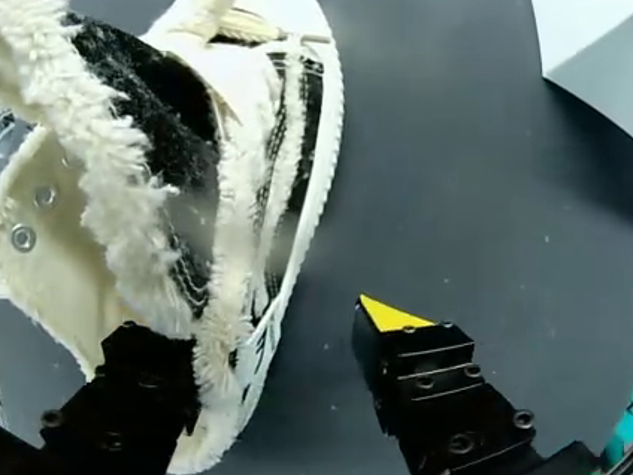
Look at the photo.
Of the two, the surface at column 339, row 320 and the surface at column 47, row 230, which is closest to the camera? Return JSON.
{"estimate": "surface at column 47, row 230"}

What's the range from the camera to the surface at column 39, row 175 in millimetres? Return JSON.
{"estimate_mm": 72}

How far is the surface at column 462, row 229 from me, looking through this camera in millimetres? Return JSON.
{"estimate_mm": 166}

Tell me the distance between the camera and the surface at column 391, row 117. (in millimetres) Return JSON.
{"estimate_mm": 160}

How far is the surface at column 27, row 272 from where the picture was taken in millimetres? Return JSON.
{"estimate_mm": 76}

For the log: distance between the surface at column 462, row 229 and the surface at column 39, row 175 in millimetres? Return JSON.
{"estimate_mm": 196}

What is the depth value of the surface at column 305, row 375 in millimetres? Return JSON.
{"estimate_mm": 166}

